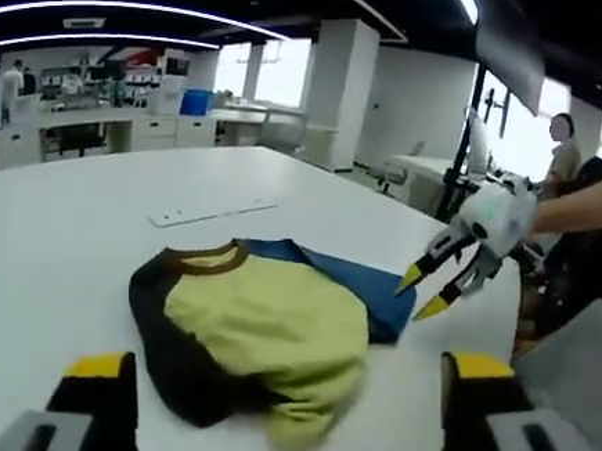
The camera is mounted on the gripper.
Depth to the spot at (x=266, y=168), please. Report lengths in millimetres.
1004
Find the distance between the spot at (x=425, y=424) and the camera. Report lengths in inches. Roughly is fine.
9
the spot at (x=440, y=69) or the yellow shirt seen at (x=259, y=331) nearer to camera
yellow shirt seen at (x=259, y=331)
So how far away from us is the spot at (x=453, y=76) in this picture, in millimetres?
4102
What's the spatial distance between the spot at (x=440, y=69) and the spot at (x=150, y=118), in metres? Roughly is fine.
4.69
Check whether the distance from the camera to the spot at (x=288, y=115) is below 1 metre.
no
